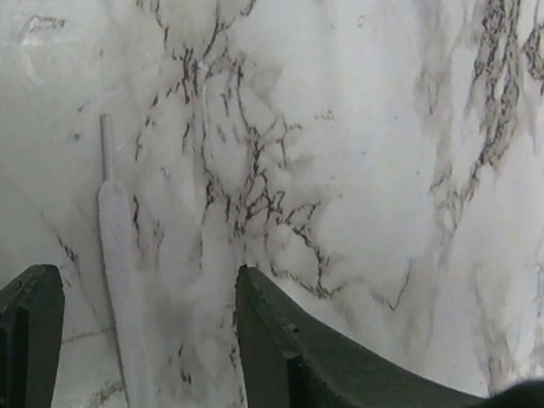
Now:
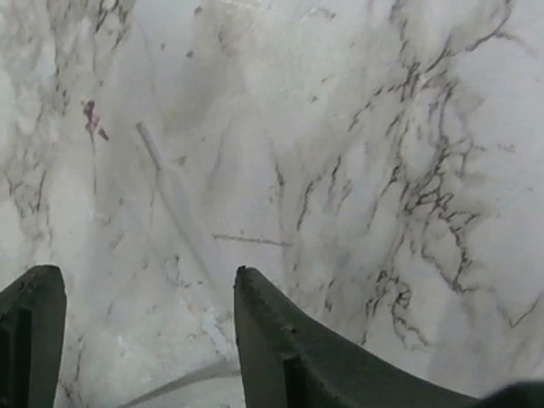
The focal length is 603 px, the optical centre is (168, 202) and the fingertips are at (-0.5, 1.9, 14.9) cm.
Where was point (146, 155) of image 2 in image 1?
out of view
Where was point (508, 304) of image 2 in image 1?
[382, 287]
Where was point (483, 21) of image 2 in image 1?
out of view
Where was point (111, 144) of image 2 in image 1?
out of view
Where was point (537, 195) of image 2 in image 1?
[373, 157]
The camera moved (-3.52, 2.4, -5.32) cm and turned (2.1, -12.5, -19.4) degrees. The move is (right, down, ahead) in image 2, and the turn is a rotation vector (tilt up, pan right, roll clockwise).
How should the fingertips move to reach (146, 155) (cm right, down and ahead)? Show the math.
Same point in image 1: out of view, so can't triangulate
Estimated depth ≈ 20.8 cm
Right of the camera = (x - centre x) · depth / focal length = (146 - 168) · 20.8 / 603 = -0.8 cm
Down from the camera = (y - centre y) · depth / focal length = (155 - 202) · 20.8 / 603 = -1.6 cm
Offset = (right, down, depth) - fingertips = (-0.8, -1.6, 20.8) - (-0.5, 1.9, 14.9) = (-0.3, -3.5, 5.9) cm
Would the fingertips close on that exact spot? no
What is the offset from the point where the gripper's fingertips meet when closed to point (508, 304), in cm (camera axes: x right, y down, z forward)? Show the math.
Same point in image 1: (382, 287)
Lens distortion: small
With the camera's turn undone = (382, 287) rotated by (-2.1, 12.5, 19.4) degrees = (494, 417)
Shift in y = 417 - 304 = 113 px
Pixels from centre = 417 - 202 = 215 px
Depth = (focal length · move down - pixels from centre · move ahead) / shift = (603 · 2.4 - 215 · (-5.32)) / 113 = (1447.2 - (-1143.8)) / 113 = 2591 / 113 = 22.9 cm
Right of the camera ≈ 13.1 cm
Down from the camera ≈ 3.9 cm
Offset = (right, down, depth) - fingertips = (13.1, 3.9, 22.9) - (-0.5, 1.9, 14.9) = (13.6, 2.0, 8.0) cm
Would the fingertips close on that exact spot? no
